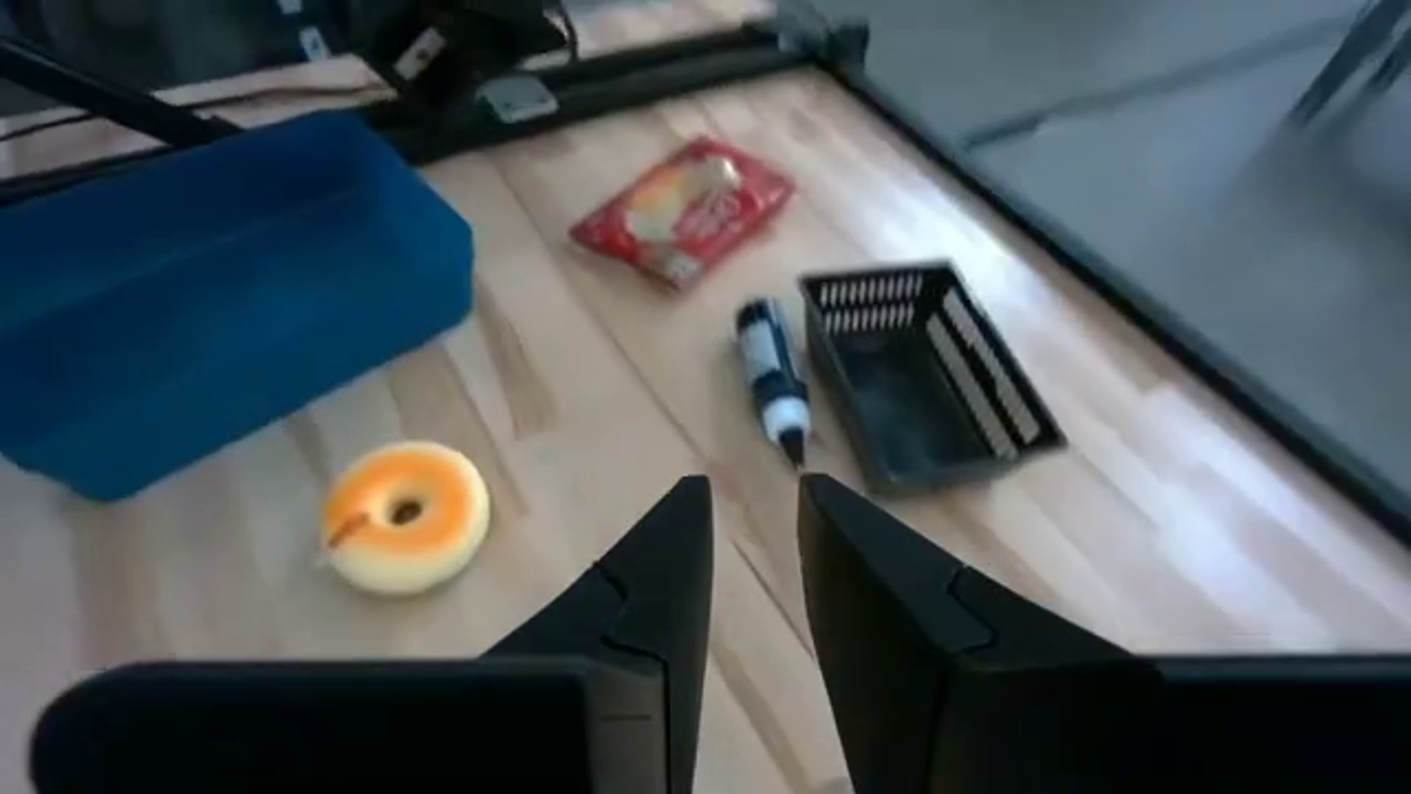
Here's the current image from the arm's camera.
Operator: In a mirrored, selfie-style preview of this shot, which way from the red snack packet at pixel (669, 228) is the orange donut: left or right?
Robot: right
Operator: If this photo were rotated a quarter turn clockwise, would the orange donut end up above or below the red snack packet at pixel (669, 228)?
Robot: above
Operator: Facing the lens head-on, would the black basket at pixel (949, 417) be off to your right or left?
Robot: left
